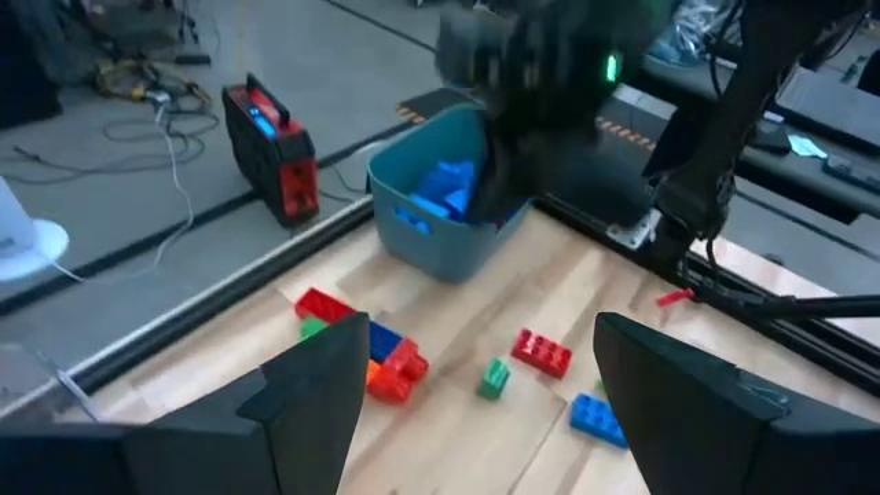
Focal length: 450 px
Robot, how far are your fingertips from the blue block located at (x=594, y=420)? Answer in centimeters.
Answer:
About 40.8 centimeters.
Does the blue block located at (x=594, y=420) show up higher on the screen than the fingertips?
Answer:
No.
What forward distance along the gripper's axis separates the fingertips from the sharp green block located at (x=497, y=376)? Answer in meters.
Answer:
Roughly 0.297 meters.
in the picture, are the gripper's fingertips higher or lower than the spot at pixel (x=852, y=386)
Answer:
In the picture, the gripper's fingertips appear higher than the spot at pixel (x=852, y=386).
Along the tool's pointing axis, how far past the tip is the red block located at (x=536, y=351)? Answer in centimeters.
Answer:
34.3 centimeters forward.
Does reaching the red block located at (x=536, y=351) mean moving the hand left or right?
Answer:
Should be right.
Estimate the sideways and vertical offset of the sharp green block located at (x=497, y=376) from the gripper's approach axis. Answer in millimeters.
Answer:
Move 44 millimeters to the right and 226 millimeters down.
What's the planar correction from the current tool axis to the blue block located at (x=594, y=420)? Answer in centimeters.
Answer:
The sideways and vertical offset from the gripper's axis to the blue block located at (x=594, y=420) is 14.4 centimeters to the right and 26.4 centimeters down.
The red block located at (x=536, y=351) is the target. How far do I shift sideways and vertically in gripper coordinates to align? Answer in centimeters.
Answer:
To line the gripper up with the red block located at (x=536, y=351) in its own frame, it should move 9.5 centimeters to the right and 22.5 centimeters down.
